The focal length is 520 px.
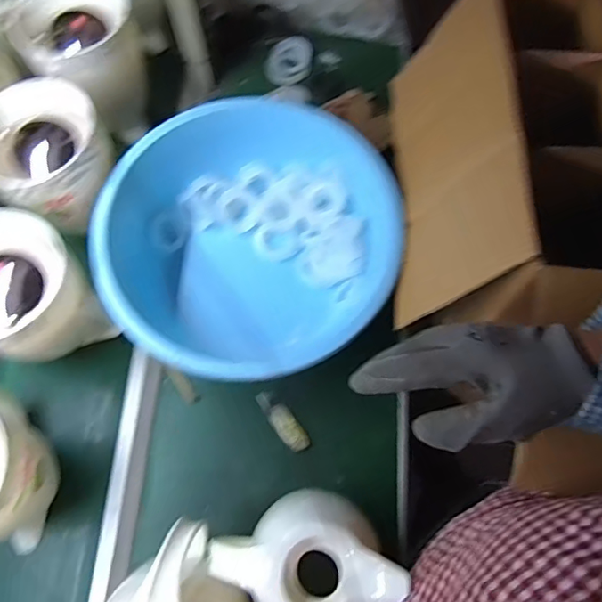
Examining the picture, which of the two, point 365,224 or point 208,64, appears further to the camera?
point 208,64

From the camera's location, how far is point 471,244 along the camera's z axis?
514 millimetres

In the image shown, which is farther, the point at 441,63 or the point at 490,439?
the point at 441,63

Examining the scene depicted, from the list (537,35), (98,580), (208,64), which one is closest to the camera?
(98,580)

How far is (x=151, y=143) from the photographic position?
0.700 meters

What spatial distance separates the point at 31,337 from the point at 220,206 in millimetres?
319

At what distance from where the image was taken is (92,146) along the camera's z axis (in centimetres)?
65.8

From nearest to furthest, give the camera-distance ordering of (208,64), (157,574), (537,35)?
(157,574)
(537,35)
(208,64)

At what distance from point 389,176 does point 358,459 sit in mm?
365

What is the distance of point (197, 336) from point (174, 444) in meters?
0.157

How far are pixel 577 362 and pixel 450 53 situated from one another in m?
0.489

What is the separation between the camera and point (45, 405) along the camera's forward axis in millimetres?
709

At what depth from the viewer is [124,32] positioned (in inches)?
29.07

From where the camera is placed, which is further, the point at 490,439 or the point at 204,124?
the point at 204,124

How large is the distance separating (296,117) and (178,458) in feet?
1.577

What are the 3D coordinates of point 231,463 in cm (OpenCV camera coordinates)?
(-9.2, 21.3, 68.9)

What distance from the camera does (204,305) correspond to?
77.0cm

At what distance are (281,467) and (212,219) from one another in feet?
1.192

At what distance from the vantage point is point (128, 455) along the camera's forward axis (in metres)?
0.682

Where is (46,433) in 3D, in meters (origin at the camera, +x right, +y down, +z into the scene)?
(-0.341, 0.177, 0.704)

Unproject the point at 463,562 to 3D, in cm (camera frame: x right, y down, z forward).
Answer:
(11.5, 18.5, 37.1)

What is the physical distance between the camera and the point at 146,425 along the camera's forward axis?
691mm

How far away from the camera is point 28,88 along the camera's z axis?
0.661 metres
